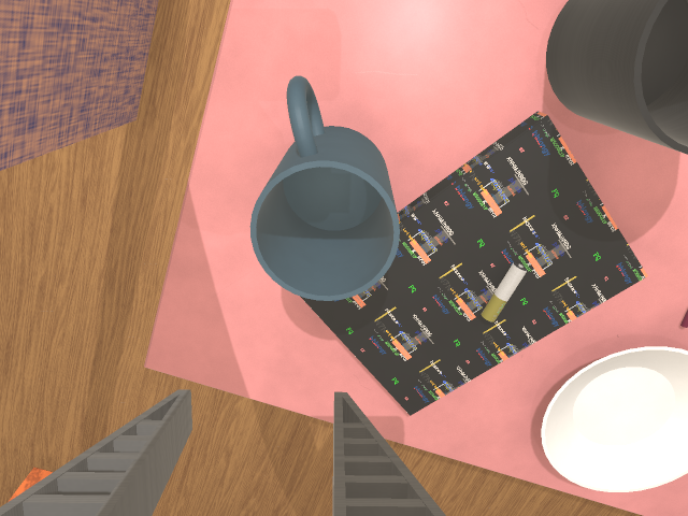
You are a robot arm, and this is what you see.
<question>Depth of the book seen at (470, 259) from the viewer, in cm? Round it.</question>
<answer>35 centimetres</answer>
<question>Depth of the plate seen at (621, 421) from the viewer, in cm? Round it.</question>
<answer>42 centimetres</answer>
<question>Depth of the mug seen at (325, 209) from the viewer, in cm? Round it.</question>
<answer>35 centimetres</answer>
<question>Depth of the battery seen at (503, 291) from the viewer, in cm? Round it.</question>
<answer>35 centimetres</answer>
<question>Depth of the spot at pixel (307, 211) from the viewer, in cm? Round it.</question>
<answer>36 centimetres</answer>
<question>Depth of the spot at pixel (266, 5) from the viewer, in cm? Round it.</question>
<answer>31 centimetres</answer>
